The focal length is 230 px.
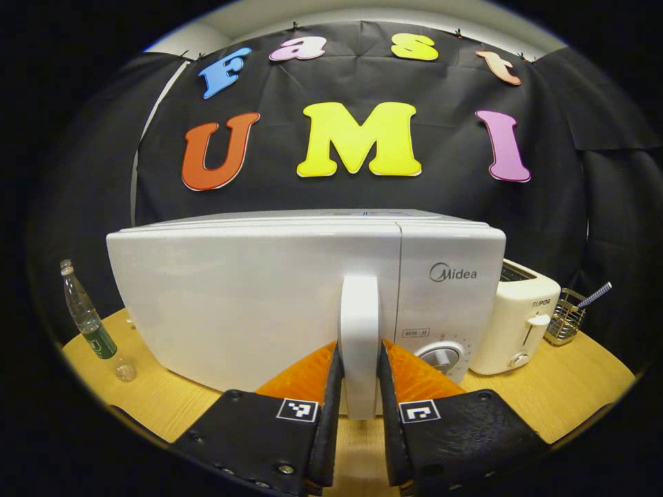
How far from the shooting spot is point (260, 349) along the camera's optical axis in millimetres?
146

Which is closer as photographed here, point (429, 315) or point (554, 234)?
point (429, 315)

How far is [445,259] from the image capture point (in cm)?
11.4

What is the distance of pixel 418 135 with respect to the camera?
50.3 cm

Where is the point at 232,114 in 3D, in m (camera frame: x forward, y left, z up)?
(0.549, 0.352, 0.493)

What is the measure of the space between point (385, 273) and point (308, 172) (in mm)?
513

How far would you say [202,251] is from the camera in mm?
133

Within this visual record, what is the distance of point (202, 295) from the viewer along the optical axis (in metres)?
0.142

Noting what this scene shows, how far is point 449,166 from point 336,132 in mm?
330

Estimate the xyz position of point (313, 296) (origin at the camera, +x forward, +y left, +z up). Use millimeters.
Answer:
(129, 11, -32)

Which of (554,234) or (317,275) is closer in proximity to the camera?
(317,275)

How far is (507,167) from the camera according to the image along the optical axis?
449 millimetres

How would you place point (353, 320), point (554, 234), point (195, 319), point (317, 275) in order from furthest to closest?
point (554, 234)
point (195, 319)
point (317, 275)
point (353, 320)

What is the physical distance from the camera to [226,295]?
0.138 m

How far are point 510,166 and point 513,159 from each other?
1.39 inches

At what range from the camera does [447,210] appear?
0.510 meters

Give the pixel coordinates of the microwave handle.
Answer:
[360, 325]

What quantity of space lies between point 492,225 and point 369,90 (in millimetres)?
590
